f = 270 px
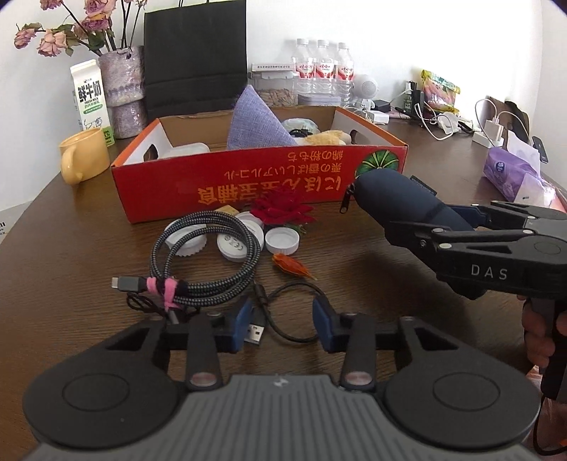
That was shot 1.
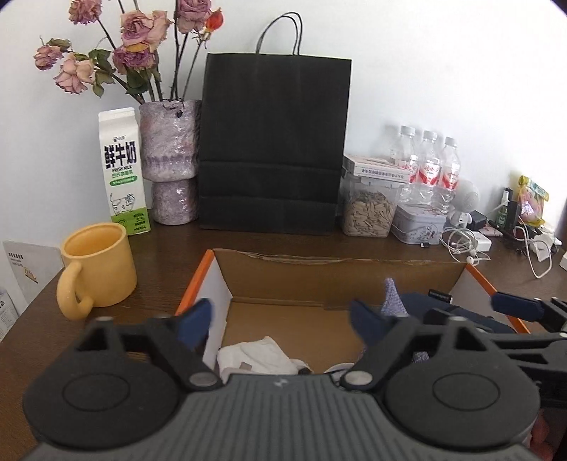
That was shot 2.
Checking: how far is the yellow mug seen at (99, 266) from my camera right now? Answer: It's about 247 mm away.
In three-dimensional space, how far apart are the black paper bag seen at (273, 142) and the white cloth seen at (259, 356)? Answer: Best guess: 338 mm.
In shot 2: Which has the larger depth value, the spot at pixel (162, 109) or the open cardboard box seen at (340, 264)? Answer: My answer is the spot at pixel (162, 109).
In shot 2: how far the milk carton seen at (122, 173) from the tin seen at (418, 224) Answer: Straight line: 552 mm.
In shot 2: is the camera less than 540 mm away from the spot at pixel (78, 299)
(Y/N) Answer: Y
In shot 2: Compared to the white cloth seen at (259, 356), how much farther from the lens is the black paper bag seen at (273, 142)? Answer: 204 mm more distance.
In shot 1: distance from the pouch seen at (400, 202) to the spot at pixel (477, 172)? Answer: Roughly 413 mm.
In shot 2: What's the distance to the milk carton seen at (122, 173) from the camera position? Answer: I'd estimate 387 mm.
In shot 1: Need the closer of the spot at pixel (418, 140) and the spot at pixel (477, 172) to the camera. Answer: The spot at pixel (477, 172), I think.
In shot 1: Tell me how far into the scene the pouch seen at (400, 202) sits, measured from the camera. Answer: Somewhere near 181 mm.
